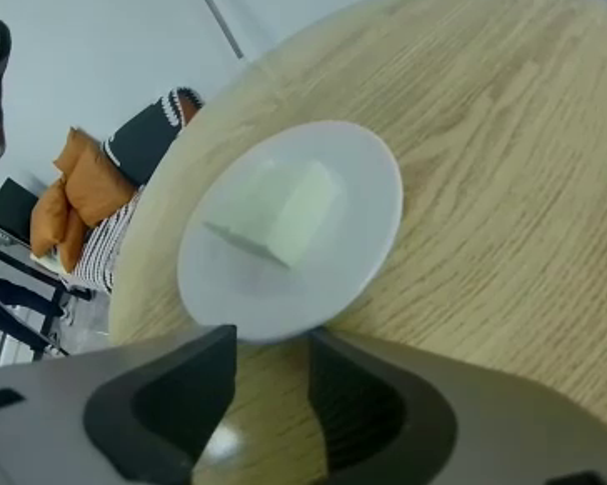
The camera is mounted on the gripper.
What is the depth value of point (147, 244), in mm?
Close to 226 millimeters.

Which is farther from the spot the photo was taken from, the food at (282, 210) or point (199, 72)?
Point (199, 72), I'd say.

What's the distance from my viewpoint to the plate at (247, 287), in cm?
Maybe 13.0 centimeters.

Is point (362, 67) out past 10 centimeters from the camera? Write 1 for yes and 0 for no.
1

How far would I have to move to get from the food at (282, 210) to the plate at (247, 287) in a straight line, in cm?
It comes to 4.4 centimeters.

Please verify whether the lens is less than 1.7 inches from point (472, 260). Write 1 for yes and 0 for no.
0

